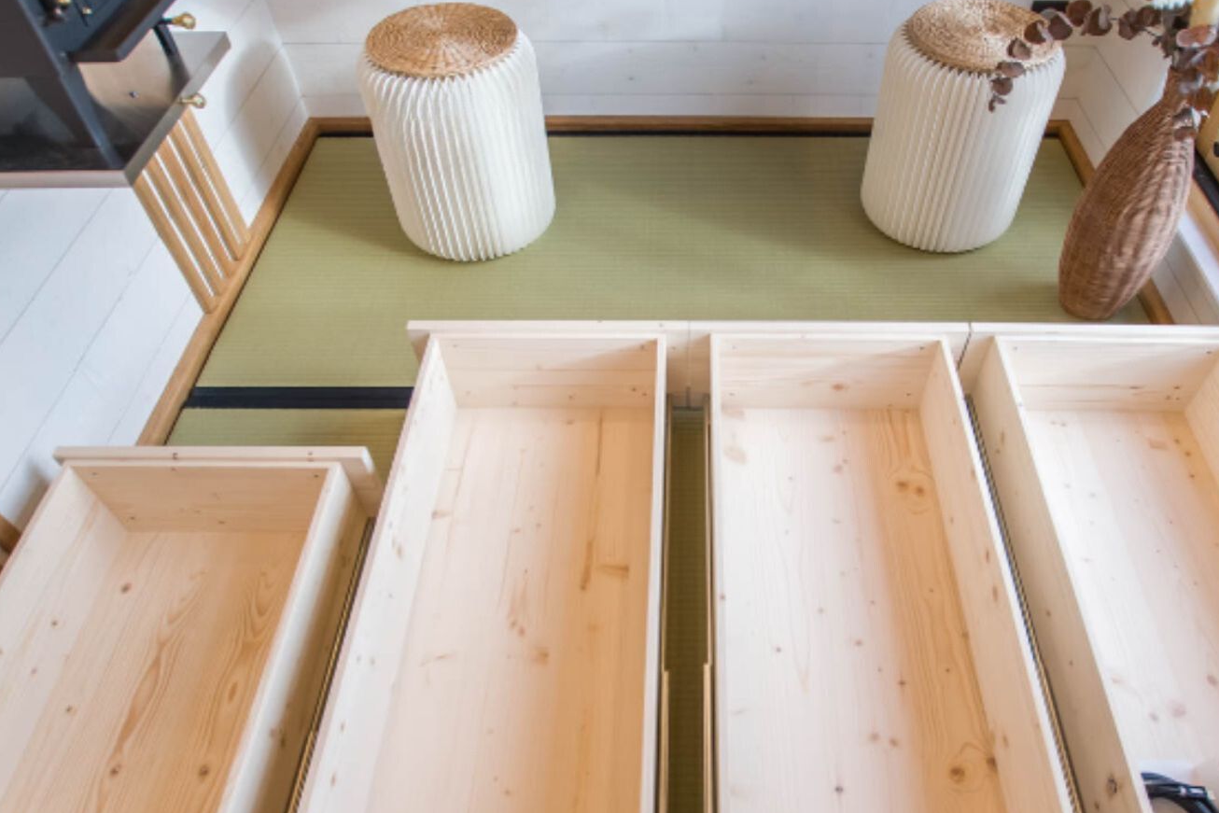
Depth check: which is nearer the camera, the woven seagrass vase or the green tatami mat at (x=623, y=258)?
the woven seagrass vase
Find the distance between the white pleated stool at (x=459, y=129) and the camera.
1.83 metres
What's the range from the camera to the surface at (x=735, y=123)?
2.37 metres
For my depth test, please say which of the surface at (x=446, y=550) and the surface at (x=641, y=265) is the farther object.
the surface at (x=641, y=265)
